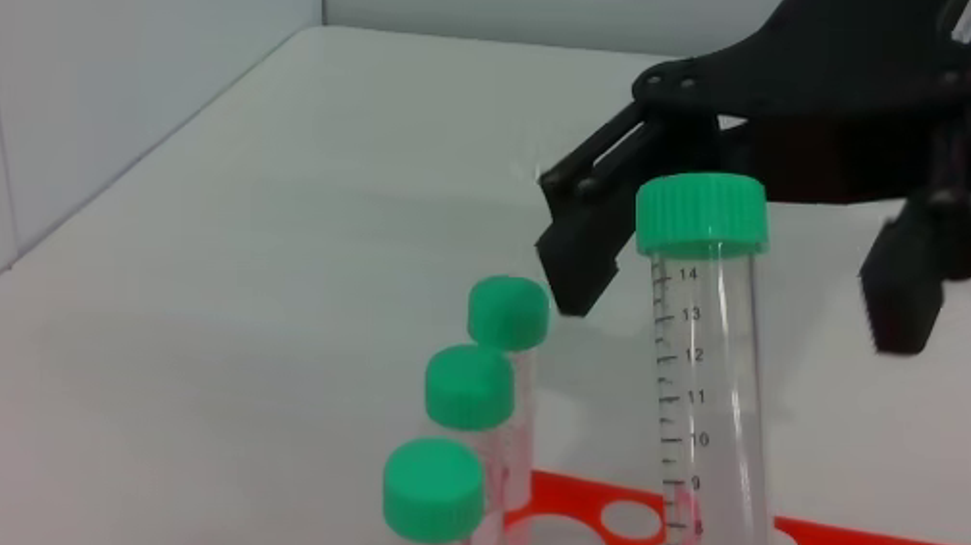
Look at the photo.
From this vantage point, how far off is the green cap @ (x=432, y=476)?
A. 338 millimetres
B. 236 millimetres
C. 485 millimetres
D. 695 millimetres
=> B.
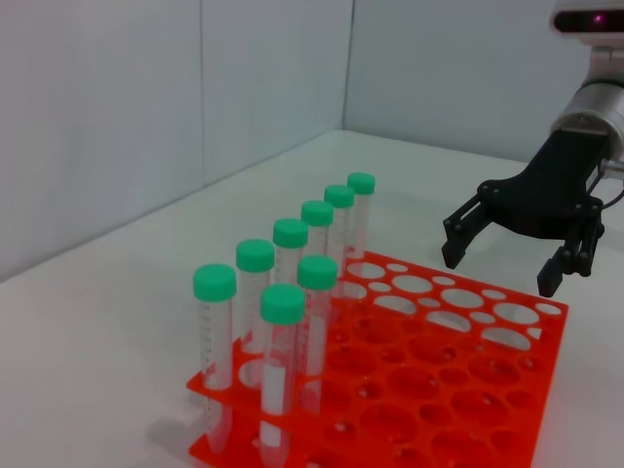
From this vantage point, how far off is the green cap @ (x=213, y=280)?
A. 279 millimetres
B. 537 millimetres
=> A.
